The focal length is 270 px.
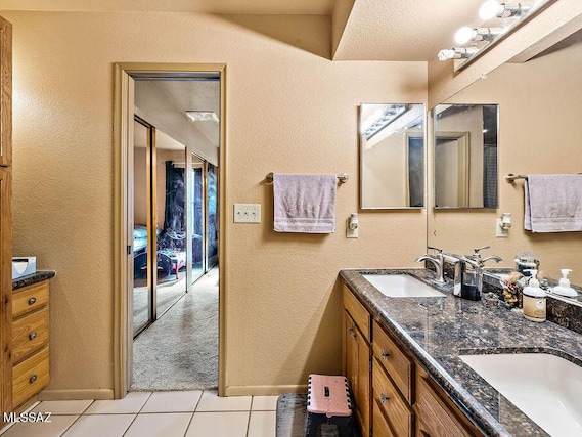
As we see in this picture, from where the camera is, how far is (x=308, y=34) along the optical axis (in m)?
1.77

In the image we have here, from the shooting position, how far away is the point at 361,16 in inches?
54.9

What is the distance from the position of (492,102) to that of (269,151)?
3.82 ft

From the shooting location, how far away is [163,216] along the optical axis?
372 centimetres

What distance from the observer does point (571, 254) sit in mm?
938

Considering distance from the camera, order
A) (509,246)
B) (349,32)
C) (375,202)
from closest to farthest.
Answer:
(509,246)
(349,32)
(375,202)

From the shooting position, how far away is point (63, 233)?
1.71 m

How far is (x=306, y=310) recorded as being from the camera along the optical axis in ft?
5.85

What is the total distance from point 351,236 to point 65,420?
1.99 m

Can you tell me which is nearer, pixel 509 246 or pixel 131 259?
pixel 509 246

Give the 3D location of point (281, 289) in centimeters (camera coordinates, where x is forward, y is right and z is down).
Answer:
(177, -6, 46)

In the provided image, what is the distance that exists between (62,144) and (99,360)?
138cm

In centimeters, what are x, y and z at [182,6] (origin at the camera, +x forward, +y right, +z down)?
(169, -67, -131)

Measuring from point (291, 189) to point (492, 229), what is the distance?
3.42 ft

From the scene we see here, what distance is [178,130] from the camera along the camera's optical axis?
3495 millimetres

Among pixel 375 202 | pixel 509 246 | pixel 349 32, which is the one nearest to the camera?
pixel 509 246

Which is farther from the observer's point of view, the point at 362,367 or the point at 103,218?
the point at 103,218

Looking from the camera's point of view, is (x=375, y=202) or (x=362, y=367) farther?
(x=375, y=202)

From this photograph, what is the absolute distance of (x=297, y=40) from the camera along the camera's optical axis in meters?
1.76

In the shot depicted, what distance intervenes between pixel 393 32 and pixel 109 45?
1716 millimetres

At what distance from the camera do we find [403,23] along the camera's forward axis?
1438 millimetres

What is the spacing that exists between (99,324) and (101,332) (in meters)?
0.05

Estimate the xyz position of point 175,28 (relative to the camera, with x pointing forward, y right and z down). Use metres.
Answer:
(1.73, -0.74, -1.21)
